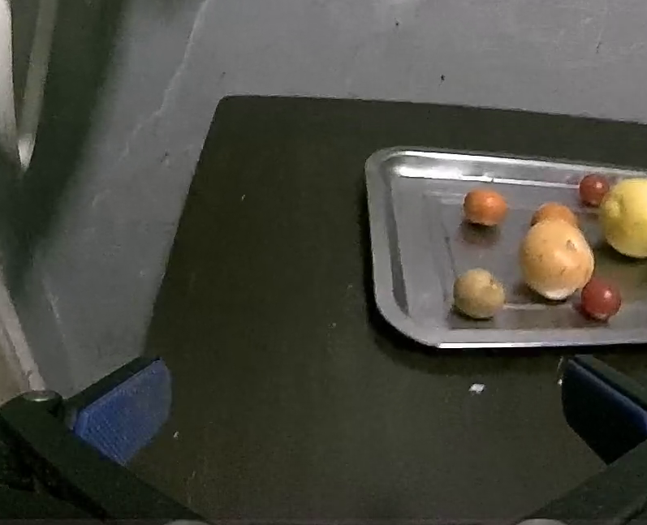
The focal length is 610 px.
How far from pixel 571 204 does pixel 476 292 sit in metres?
0.157

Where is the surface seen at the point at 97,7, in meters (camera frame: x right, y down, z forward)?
(-0.208, -0.225, 0.494)

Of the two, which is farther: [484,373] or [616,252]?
[616,252]

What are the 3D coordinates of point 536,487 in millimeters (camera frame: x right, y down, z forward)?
(94, 104, 252)

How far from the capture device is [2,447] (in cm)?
8.8

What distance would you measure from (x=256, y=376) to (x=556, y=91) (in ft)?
1.400

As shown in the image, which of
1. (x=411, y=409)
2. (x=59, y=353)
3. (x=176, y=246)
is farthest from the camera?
(x=59, y=353)

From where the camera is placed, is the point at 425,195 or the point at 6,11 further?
the point at 425,195

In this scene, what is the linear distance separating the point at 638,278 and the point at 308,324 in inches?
8.72

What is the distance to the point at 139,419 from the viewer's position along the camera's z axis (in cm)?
12.5

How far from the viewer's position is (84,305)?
2.333ft

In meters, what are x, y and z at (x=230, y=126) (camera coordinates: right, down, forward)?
(-0.079, -0.112, 0.499)

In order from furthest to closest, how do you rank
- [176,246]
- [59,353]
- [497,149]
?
[59,353]
[497,149]
[176,246]

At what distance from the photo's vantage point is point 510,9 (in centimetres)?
50.3

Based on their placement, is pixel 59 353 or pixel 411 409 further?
pixel 59 353

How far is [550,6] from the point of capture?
501mm

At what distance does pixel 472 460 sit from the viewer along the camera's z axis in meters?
0.265

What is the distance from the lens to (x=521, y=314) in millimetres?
341

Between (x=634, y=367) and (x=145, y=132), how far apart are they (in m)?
0.475

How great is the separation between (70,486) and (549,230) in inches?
12.56

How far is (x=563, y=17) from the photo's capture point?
1.661 feet

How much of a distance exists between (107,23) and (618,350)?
490mm

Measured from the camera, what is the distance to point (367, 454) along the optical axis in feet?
0.874
